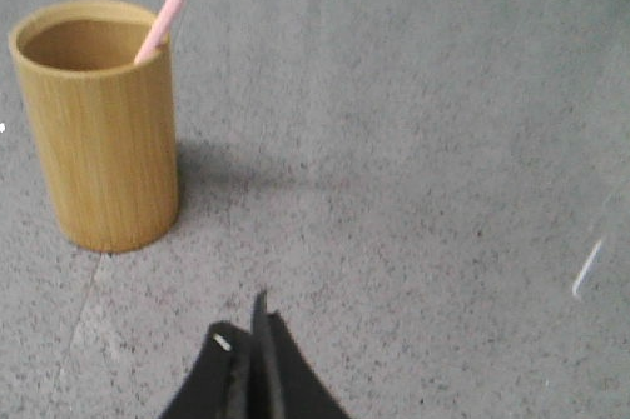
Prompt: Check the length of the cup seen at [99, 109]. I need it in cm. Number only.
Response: 14.8

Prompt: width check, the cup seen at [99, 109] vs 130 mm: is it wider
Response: Nope

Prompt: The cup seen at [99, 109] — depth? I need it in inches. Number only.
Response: 12.2

